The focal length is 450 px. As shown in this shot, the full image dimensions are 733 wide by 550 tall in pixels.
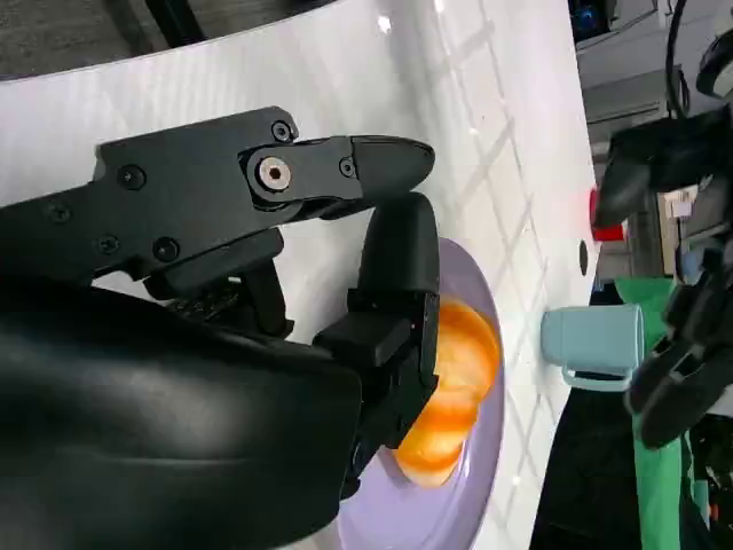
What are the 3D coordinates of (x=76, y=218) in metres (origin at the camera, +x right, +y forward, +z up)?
(-0.042, 0.064, 0.009)

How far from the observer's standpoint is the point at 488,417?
1.192 ft

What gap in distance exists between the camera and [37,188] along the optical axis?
0.13m

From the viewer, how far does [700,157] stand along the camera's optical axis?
223mm

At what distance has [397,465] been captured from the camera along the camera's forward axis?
0.923 ft

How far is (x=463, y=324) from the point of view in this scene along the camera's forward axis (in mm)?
282

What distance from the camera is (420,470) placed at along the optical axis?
0.880 feet

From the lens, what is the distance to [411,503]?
0.959 ft

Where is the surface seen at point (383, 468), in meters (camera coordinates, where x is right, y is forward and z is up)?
(0.010, 0.271, -0.115)

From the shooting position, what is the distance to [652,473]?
82.5cm

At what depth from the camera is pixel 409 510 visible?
289mm
